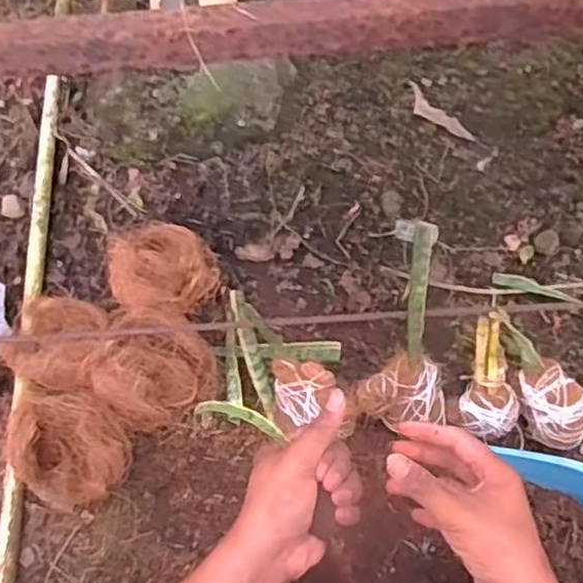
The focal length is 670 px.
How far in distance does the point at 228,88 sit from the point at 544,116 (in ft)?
1.521

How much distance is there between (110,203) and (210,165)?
15.4 centimetres

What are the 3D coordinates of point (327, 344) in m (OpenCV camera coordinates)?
(0.046, 0.069, 0.850)

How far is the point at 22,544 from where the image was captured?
700mm

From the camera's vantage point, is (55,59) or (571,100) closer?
(55,59)

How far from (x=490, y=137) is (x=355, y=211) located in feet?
0.772

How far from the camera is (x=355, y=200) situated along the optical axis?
0.968m

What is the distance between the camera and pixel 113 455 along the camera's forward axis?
0.708 m

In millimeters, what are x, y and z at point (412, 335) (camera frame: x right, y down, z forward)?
(125, 47, 703)

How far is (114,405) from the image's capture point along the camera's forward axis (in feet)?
2.445

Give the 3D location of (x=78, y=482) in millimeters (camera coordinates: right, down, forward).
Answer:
(-227, 203, 687)

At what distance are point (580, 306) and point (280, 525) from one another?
22.52 inches

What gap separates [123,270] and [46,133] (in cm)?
34.0

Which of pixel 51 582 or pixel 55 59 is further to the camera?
pixel 51 582

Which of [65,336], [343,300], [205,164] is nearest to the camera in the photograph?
[65,336]

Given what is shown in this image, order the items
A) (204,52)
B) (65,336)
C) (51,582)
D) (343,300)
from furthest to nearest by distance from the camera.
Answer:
(343,300) > (65,336) > (51,582) > (204,52)

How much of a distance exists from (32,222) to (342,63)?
53.0 centimetres

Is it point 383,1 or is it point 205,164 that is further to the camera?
point 205,164

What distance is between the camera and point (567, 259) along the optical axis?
90.5 cm

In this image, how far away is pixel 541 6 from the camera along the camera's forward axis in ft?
1.364

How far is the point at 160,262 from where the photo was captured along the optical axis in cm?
82.6

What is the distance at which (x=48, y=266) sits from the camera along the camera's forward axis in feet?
3.001

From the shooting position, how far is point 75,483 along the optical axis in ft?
2.258
